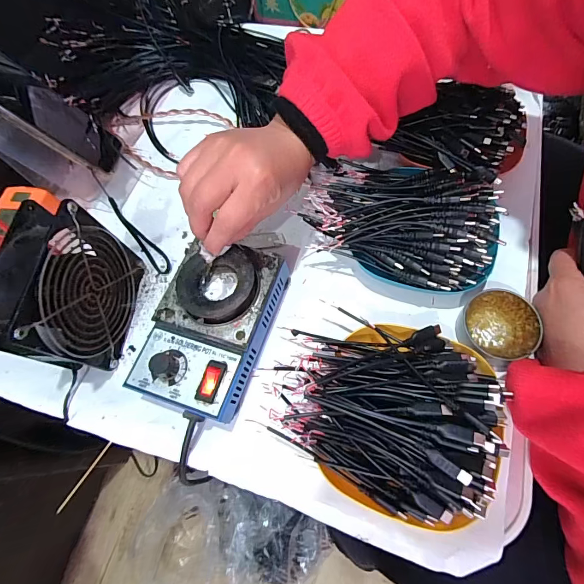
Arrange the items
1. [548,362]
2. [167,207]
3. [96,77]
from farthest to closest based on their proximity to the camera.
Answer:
[96,77] → [167,207] → [548,362]

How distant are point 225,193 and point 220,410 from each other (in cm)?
17.0

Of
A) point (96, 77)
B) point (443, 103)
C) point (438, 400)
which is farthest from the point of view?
point (96, 77)

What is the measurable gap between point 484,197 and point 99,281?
0.357 metres

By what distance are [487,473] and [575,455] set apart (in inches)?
2.34

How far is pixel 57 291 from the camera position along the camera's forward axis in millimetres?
297

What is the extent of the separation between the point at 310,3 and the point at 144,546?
115.5 centimetres

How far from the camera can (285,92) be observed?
30.4 centimetres

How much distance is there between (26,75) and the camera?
0.393 m

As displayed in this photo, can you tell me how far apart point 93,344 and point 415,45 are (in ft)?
1.211

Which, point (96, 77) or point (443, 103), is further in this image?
point (96, 77)

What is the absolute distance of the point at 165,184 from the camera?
1.472ft

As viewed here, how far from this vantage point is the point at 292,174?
29.1cm

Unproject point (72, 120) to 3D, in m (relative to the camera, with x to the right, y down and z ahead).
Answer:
(-0.245, -0.196, 0.418)

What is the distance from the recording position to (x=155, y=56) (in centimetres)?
50.6

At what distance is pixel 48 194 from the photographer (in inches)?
17.30

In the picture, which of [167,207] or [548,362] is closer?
[548,362]

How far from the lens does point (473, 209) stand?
29.9 cm

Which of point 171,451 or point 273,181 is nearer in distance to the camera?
point 273,181

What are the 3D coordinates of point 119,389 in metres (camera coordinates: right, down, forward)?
(-0.157, 0.088, 0.355)

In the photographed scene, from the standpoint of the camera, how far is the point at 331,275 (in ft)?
1.212

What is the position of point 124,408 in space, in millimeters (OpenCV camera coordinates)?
(-149, 103, 345)

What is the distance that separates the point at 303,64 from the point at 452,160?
17.2 cm
